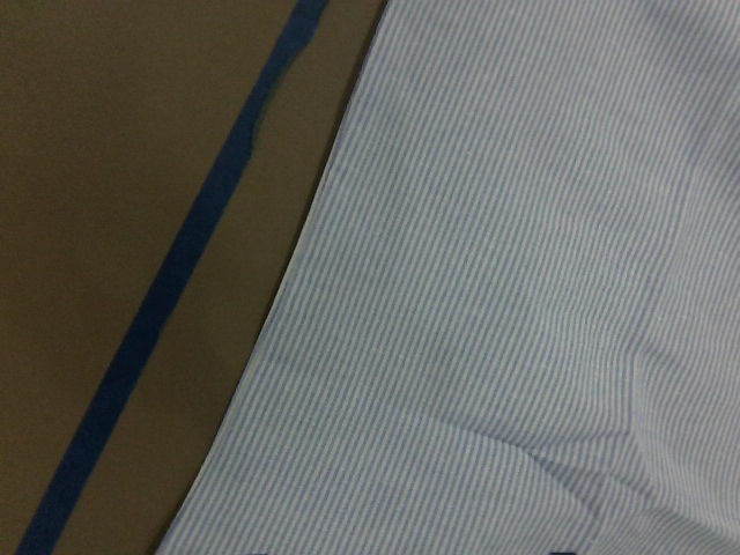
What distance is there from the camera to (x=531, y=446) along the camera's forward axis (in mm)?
188

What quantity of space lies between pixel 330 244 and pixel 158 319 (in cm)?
6.1

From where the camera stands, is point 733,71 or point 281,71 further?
point 733,71

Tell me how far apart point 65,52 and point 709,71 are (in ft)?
0.762

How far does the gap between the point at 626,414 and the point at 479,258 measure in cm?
7.8

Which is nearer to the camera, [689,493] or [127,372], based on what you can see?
[127,372]

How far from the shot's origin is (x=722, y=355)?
0.659 feet

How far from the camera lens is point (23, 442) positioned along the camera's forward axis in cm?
17.0

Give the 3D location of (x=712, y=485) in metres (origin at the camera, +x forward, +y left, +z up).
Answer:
(0.197, -0.126, -0.075)

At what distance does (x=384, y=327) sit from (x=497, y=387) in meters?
0.045

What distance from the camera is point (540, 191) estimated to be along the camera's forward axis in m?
0.194

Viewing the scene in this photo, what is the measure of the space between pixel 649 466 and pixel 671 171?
0.109 m

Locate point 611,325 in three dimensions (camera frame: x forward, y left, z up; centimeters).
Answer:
(19.5, -8.7, -1.6)

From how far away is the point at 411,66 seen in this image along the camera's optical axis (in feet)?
0.624

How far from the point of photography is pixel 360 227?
185mm

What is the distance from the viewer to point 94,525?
17.1 cm

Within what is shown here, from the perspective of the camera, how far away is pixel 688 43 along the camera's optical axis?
20.4cm

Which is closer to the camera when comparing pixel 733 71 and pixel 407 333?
pixel 407 333

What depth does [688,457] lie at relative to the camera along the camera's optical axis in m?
0.196

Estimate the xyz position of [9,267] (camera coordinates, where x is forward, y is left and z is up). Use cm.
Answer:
(17.2, 11.6, 0.4)

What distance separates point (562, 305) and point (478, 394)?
0.045 metres
